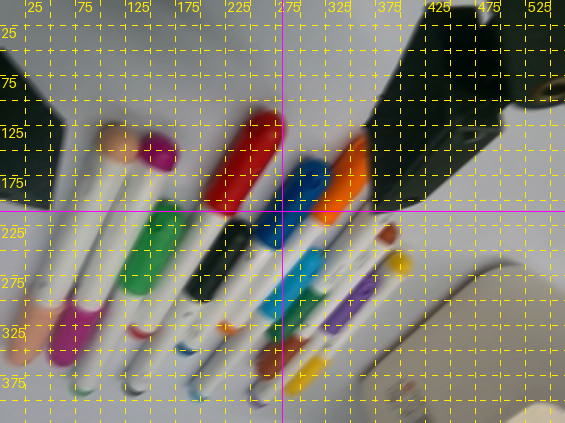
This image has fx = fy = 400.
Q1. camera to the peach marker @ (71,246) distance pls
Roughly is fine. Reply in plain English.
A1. In camera coordinates, the peach marker @ (71,246) has a depth of 17 centimetres.

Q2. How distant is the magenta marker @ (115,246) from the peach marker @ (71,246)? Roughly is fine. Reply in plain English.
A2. distance from the peach marker @ (71,246) to the magenta marker @ (115,246) is roughly 2 centimetres

